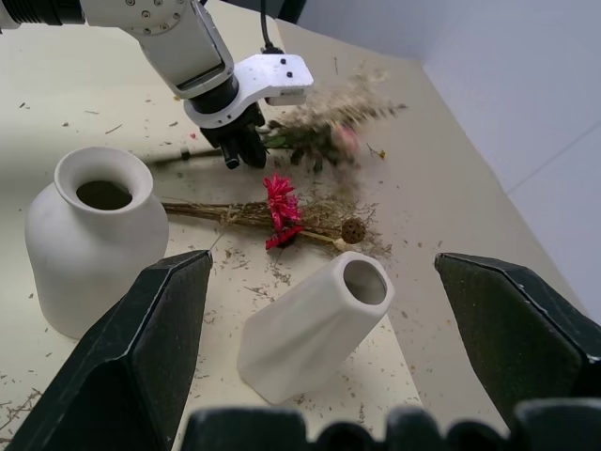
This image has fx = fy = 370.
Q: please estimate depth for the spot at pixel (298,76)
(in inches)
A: Its depth is about 14.3 inches.
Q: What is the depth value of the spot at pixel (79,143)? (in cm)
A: I'd estimate 36.2 centimetres.
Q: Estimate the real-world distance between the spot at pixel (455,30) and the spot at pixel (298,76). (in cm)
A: That's roughly 57.2 centimetres.
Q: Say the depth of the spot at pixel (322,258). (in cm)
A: It's roughly 42.0 centimetres from the lens.
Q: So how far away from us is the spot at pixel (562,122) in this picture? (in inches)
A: 22.9 inches from the camera.
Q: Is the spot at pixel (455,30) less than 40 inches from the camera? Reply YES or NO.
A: YES
